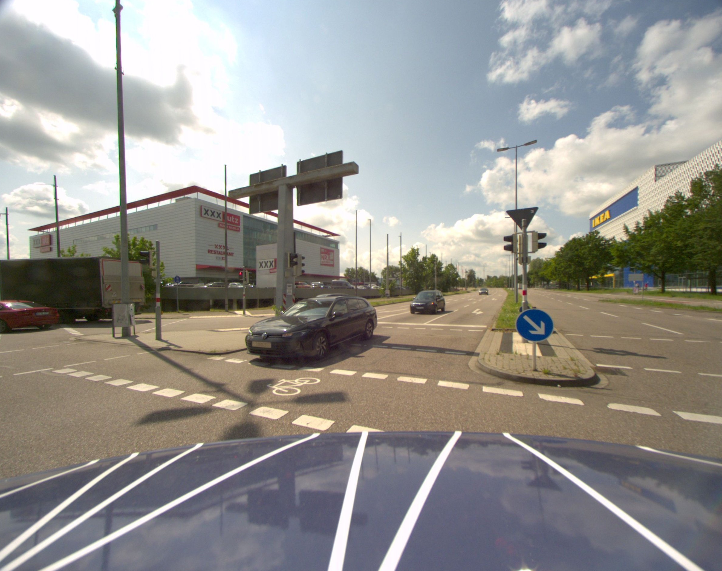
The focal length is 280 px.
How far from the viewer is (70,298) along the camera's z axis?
15.6m

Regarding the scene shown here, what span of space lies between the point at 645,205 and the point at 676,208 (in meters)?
51.4

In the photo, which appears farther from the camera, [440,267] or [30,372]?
[440,267]

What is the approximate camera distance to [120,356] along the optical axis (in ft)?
26.6

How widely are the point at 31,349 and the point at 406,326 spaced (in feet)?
48.0

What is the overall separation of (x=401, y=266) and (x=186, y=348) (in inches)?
2041

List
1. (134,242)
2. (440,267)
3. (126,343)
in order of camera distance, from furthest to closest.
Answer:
(440,267) > (134,242) > (126,343)

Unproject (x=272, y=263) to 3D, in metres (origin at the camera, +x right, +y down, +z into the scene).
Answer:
(-8.59, -2.17, 27.09)

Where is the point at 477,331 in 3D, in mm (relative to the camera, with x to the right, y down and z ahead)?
(5435, 2137, 12651)

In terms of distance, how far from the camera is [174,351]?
8.42 metres

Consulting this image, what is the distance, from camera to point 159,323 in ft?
54.3

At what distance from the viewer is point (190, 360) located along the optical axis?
741 cm

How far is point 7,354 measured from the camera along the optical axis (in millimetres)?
8618

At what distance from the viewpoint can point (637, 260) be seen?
4651 cm

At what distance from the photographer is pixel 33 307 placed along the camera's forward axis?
13.4 metres

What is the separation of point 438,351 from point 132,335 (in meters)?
11.9

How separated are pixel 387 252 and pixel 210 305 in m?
26.1

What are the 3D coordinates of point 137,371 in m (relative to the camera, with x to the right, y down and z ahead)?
(-5.20, 2.00, 6.44)

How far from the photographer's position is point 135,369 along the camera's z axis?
21.8 ft

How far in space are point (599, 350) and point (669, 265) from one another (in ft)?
152

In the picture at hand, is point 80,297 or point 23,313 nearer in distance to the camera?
point 23,313

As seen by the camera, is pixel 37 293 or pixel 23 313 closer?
pixel 23 313

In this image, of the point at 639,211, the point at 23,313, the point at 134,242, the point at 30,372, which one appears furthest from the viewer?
the point at 639,211
